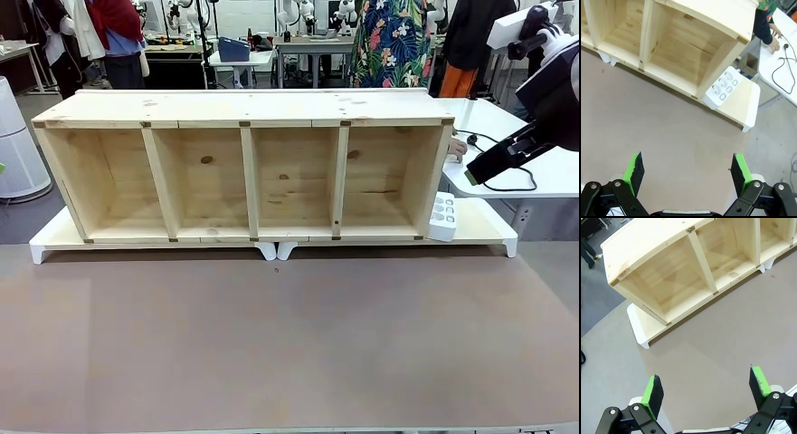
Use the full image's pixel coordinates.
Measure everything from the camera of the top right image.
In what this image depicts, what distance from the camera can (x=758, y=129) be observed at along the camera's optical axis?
5.674ft

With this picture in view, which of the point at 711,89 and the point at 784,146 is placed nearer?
the point at 711,89

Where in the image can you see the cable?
(775, 72)

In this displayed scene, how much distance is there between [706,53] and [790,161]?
1.90 m

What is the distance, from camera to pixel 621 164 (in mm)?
431

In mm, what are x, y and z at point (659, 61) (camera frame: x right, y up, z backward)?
(-93, 150, -508)

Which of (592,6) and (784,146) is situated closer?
(592,6)

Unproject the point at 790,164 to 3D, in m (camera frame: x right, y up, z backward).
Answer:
(1.295, -0.705, -1.701)

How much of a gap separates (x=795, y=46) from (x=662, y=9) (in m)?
1.24

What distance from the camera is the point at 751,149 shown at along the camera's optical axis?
5.267 feet

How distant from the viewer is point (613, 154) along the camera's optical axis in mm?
433

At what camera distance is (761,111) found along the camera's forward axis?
3.740 feet

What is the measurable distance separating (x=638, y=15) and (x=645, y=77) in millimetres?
238

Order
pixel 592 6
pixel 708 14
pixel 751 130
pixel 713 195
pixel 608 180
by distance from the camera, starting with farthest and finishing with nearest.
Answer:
1. pixel 751 130
2. pixel 713 195
3. pixel 608 180
4. pixel 592 6
5. pixel 708 14

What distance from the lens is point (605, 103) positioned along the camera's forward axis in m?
0.48

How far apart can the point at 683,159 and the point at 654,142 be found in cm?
10.4

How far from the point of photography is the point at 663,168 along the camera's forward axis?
464 millimetres

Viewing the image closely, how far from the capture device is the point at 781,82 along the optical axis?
31.94 inches
